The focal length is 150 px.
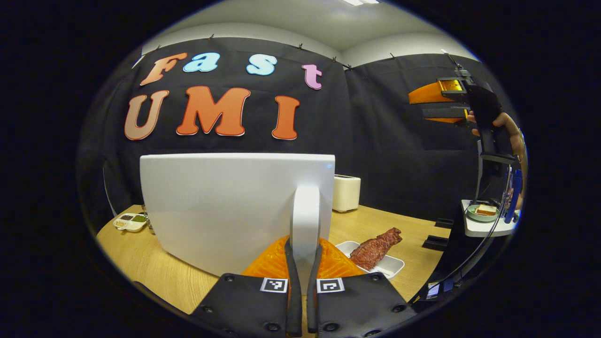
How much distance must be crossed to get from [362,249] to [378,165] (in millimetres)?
759

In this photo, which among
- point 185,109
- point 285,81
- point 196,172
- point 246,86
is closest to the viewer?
point 196,172

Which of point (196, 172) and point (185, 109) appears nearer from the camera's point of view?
point (196, 172)

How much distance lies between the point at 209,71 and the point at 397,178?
1.437m

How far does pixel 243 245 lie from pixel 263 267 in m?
0.062

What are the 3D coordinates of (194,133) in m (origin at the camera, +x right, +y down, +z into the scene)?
(-0.533, -0.221, 0.600)

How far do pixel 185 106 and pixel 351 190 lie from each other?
0.958 meters

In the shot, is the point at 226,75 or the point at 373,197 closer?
the point at 226,75

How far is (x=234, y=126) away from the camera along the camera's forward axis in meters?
0.706

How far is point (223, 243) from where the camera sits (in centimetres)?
12.6

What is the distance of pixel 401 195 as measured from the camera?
2.709 ft

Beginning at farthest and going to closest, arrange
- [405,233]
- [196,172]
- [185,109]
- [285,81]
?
[285,81] → [185,109] → [405,233] → [196,172]

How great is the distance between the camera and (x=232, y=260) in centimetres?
12.7

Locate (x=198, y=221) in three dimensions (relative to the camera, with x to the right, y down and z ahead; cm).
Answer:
(-10.6, 5.9, 12.4)

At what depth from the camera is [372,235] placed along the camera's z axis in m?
0.405

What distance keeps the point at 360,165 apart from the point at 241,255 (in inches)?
38.93

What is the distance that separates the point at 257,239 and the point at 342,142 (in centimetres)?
103.5

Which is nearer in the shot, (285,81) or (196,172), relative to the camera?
(196,172)

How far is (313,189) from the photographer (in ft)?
0.403

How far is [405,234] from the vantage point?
1.250 feet

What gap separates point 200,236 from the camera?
0.125 m

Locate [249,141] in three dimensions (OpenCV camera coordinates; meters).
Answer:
(-0.269, -0.183, 0.760)

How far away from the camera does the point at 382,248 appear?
23.2 cm
